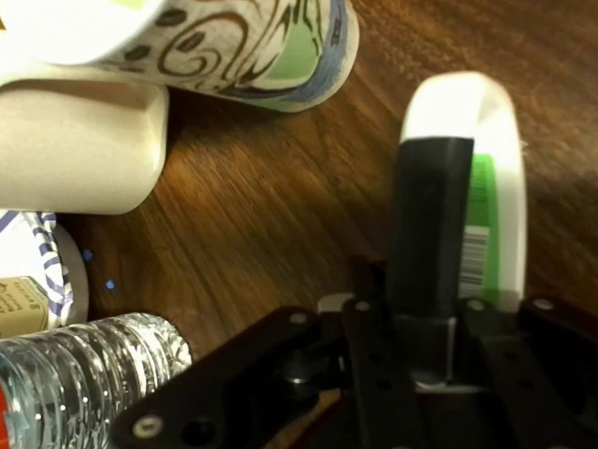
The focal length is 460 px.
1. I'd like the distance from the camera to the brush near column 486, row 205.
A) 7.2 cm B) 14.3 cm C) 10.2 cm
B
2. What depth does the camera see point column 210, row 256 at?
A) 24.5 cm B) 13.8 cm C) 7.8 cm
A
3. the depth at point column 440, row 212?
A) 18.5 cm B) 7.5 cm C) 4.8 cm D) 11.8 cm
D
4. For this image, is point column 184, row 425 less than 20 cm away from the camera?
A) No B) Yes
B
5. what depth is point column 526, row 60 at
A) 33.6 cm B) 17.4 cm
B
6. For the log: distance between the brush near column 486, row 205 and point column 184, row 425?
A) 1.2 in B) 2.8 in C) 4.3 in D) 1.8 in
C
